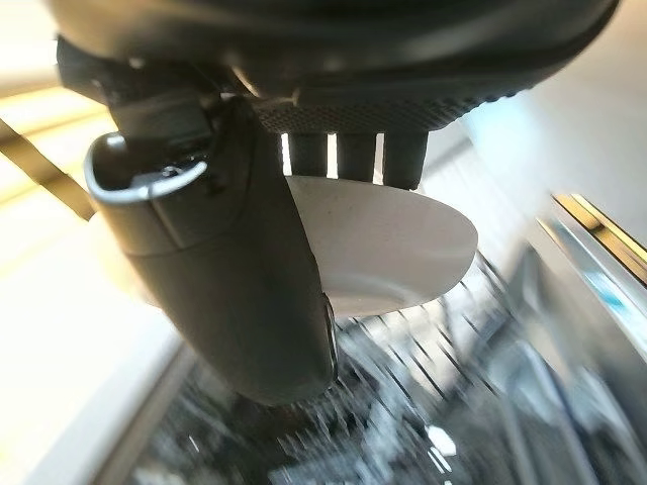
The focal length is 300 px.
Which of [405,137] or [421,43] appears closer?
[421,43]

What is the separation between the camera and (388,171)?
0.11 metres

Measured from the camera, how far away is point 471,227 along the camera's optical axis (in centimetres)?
11.9

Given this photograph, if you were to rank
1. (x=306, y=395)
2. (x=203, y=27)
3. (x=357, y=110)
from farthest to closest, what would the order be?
(x=306, y=395) → (x=357, y=110) → (x=203, y=27)

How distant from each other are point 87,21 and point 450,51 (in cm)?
5.1

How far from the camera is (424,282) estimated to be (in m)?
0.12

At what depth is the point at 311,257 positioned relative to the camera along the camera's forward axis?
0.09 m

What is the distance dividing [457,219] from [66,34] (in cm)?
11.4

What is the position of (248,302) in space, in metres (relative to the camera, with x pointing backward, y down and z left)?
(-0.067, 0.011, 0.017)

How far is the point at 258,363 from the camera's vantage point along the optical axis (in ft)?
0.26

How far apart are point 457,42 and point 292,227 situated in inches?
1.82

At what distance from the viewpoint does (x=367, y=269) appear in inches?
4.09

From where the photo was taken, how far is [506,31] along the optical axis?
0.147ft

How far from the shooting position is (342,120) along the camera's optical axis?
72 mm

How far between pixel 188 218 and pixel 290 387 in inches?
2.28

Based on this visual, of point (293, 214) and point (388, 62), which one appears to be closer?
point (388, 62)

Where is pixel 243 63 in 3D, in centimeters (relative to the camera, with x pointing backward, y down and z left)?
(-4.7, -2.9, 1.2)
